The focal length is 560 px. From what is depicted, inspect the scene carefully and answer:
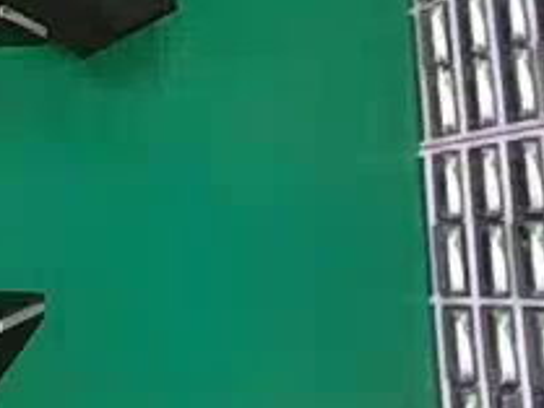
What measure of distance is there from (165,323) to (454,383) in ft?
1.15

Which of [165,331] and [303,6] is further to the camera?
[303,6]

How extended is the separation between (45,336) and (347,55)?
1.232ft

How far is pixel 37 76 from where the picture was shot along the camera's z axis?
32.5cm

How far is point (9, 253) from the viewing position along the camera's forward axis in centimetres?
30.7

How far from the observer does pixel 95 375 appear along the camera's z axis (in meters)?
0.34

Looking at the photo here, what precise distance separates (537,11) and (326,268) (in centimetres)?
32.8

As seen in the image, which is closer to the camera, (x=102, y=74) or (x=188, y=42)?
(x=102, y=74)

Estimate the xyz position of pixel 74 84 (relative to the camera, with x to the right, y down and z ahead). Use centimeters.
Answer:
(-12.0, -7.3, 34.1)

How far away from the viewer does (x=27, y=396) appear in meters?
0.31

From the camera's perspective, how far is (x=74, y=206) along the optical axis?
1.098ft

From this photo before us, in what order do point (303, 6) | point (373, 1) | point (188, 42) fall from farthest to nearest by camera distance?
point (373, 1), point (303, 6), point (188, 42)

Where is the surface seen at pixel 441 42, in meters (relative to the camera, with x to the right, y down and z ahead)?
(0.187, -0.179, 0.606)

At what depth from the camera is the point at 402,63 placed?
617mm

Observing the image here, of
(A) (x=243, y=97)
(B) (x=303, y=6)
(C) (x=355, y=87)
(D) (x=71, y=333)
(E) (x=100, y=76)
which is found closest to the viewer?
(D) (x=71, y=333)

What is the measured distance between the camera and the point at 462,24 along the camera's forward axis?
0.59 meters

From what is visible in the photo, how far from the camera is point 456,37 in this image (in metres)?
0.60

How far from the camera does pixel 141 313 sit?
0.36 meters

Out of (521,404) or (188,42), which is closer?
(188,42)

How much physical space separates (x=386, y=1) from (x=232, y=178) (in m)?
0.32

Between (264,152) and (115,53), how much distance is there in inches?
5.61

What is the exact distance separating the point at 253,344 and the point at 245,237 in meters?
0.08

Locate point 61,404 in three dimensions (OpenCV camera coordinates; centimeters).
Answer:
(-11.7, 11.1, 32.1)
